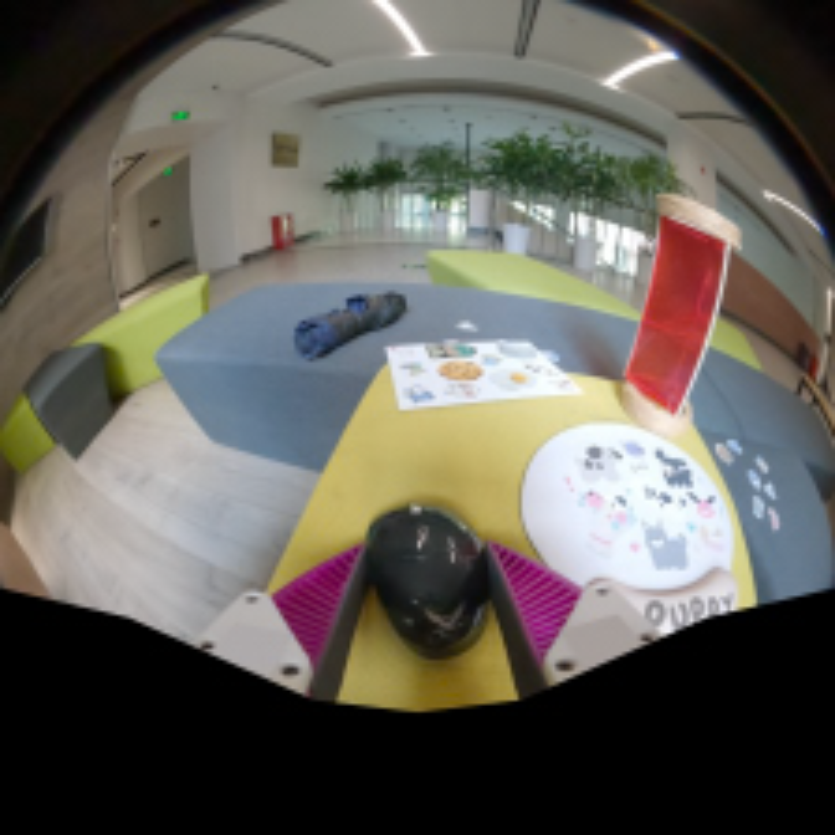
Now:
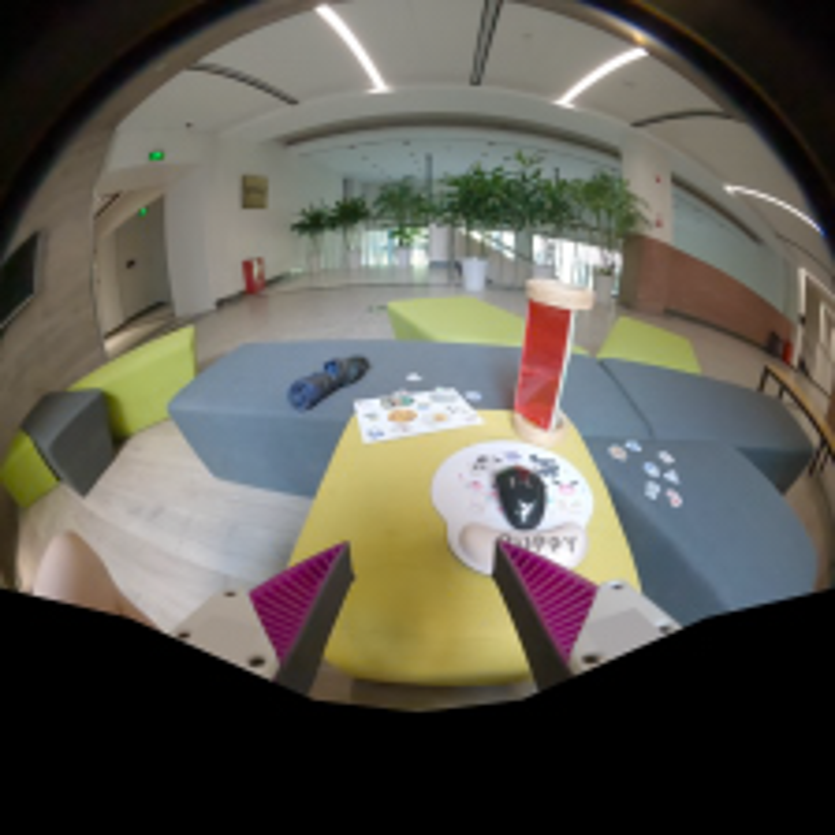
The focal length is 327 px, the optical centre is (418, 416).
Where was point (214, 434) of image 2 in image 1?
[205, 389]
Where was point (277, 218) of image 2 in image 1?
[309, 176]
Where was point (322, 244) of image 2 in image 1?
[355, 203]
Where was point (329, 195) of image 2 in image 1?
[364, 156]
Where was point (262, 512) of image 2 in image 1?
[261, 488]
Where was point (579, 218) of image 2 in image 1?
[626, 195]
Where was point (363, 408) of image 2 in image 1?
[399, 356]
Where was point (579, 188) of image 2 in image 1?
[627, 165]
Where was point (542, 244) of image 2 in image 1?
[585, 219]
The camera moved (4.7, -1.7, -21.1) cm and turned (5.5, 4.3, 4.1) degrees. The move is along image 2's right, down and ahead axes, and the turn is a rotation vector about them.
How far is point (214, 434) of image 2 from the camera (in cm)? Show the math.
In image 1: (205, 389)
Lens distortion: too large to triangulate
Depth ≈ 81.9 cm
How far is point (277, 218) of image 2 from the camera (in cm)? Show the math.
In image 1: (309, 176)
Lens distortion: too large to triangulate
Depth ≈ 503.1 cm
